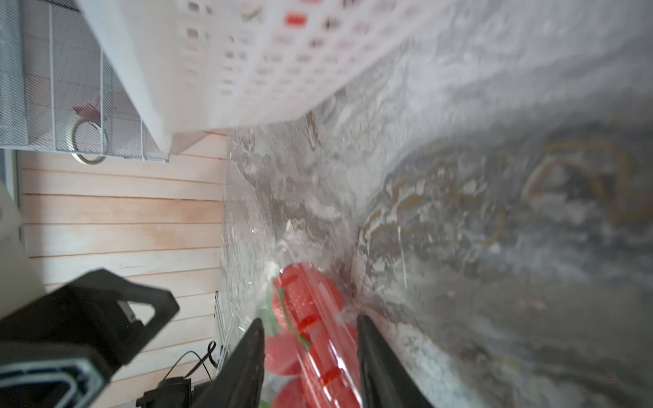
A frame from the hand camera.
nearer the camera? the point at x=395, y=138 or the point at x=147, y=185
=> the point at x=395, y=138
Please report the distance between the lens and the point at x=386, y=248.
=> roughly 11.7 cm
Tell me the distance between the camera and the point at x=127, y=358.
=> roughly 15.1 cm
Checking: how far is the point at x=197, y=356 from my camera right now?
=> roughly 73.7 cm
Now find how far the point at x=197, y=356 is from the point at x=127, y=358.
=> roughly 73.8 cm
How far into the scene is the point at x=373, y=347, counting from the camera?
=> roughly 7.6 cm
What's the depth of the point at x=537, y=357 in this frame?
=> roughly 6.6 cm
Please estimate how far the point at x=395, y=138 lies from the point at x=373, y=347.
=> roughly 8.6 cm
